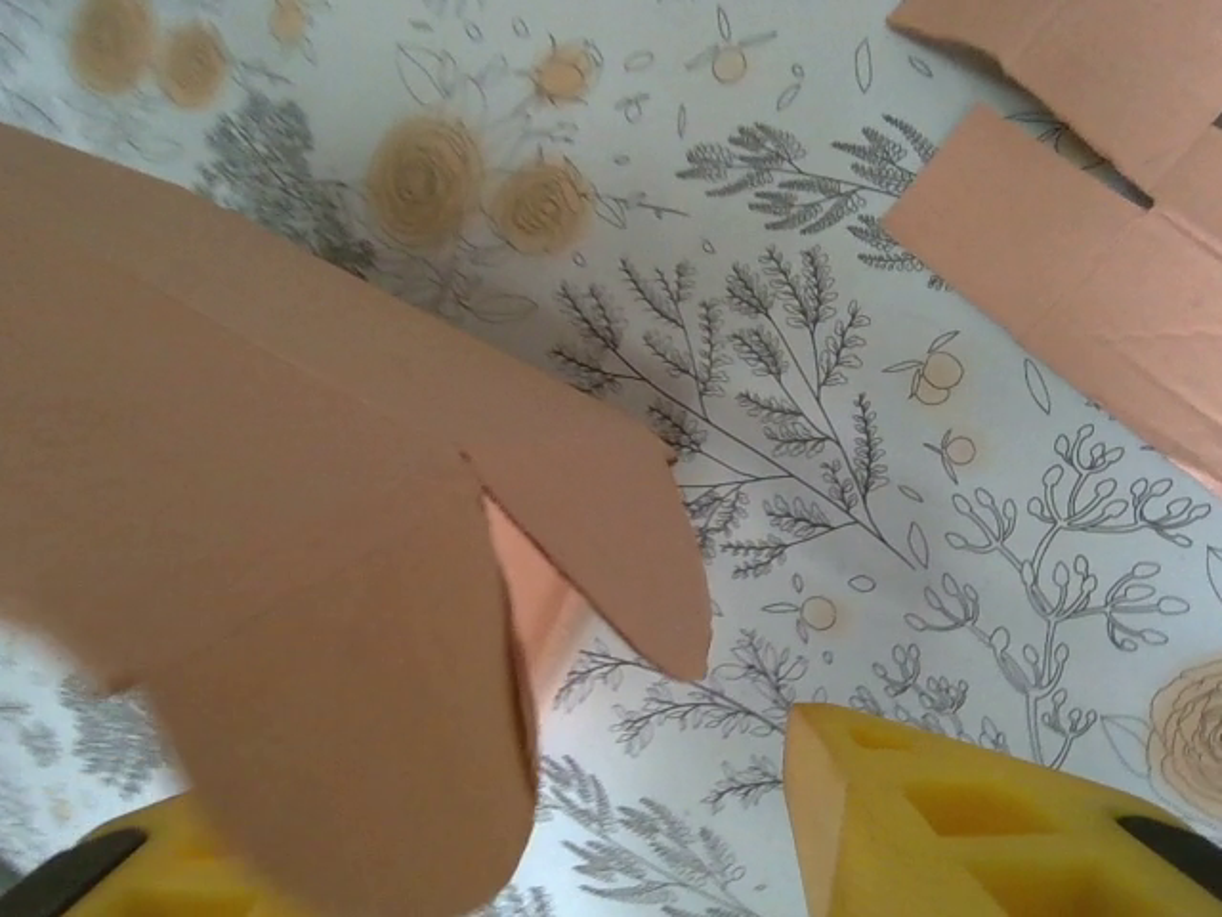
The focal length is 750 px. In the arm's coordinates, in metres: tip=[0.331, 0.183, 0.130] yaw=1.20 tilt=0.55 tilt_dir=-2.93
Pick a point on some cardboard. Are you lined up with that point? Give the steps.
Cardboard: pixel (1104, 285)
Spot straight below the gripper: (756, 594)
Gap right in the picture: about 0.082 m
Gap up in the picture: about 0.075 m
Picture right, in the arm's axes = (cos(yaw), sin(yaw)) = (cos(1.20), sin(1.20)) = (0.362, 0.932)
Picture up, in the arm's axes = (-sin(yaw), cos(yaw)) = (-0.932, 0.362)
Move = gap right * picture right + gap up * picture up = 0.082 * (0.362, 0.932) + 0.075 * (-0.932, 0.362) = (-0.040, 0.104) m
Target = tip + move = (0.331, 0.183) + (-0.040, 0.104) = (0.291, 0.287) m
Distance to move = sqrt((-0.040)^2 + 0.104^2) = 0.111 m
Lined up (within 0.02 m)? 0.111 >= 0.02, so no
